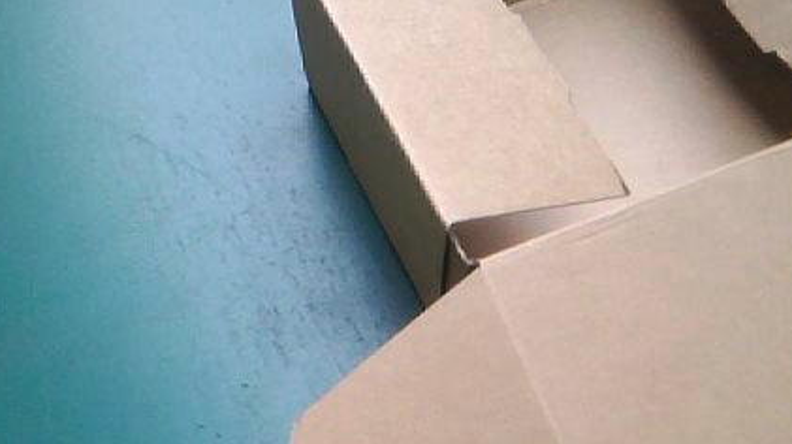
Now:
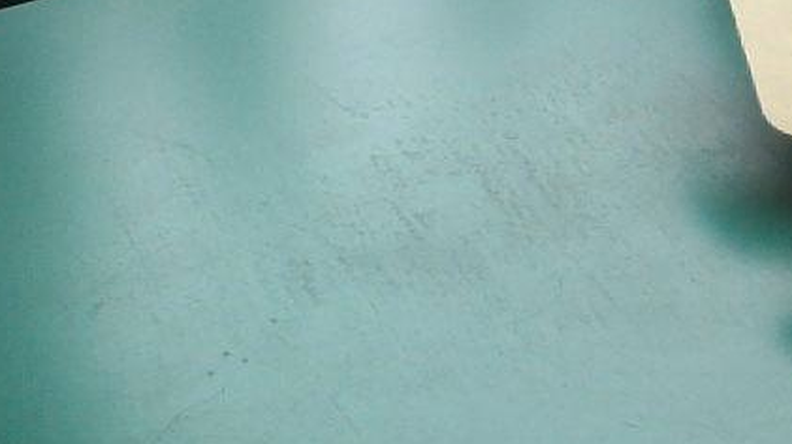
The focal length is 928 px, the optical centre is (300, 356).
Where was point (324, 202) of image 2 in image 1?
[292, 228]
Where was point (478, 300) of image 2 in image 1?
hidden
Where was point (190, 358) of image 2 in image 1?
[165, 431]
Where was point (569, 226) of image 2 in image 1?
hidden
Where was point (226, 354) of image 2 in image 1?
[199, 428]
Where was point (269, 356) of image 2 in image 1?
[241, 432]
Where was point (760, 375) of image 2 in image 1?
out of view
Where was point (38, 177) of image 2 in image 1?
out of view
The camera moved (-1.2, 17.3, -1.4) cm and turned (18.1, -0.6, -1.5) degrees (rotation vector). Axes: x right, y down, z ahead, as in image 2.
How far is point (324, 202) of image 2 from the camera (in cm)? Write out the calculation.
Same point in image 1: (292, 228)
Lens distortion: small
Without the rotation = (292, 228) rotated by (-18.1, 0.6, 1.5) degrees = (301, 524)
Disparity in y = 524 - 202 = 322 px
Pixels from centre = 524 - 356 = 168 px
Depth = (focal length * move down - pixels from centre * move ahead) / disparity = (928 * 17.3 - 168 * (-1.4)) / 322 = (16054.4 - (-235.2)) / 322 = 16289.6 / 322 = 50.6 cm
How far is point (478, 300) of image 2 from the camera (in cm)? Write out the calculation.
Same point in image 1: hidden, so can't triangulate
Depth by eye ≈ 44.0 cm
